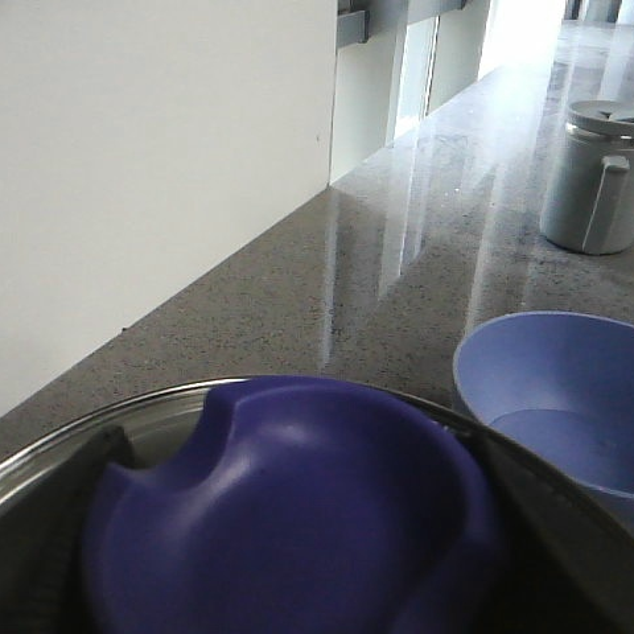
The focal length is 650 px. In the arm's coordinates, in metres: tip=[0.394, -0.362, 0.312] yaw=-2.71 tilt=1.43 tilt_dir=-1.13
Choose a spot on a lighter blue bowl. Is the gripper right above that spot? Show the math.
Lighter blue bowl: at (608, 399)
Where the gripper would land: (291, 475)
Offset right in the image ≈ 0.193 m
Offset up in the image ≈ 0.231 m
Image right, in the arm's axes = (cos(yaw), sin(yaw)) = (cos(-2.71), sin(-2.71)) = (-0.908, -0.418)
Image up, in the arm's axes = (-sin(yaw), cos(yaw)) = (0.418, -0.908)
Move = offset right × image right + offset up × image up = 0.193 × (-0.908, -0.418) + 0.231 × (0.418, -0.908) = (-0.079, -0.290) m
Target = tip + move = (0.394, -0.362) + (-0.079, -0.290) = (0.315, -0.652) m
Distance to move = √((-0.079)² + (-0.290)²) = 0.301 m
Lined up (within 0.02 m)? 0.301 ≥ 0.02, so no
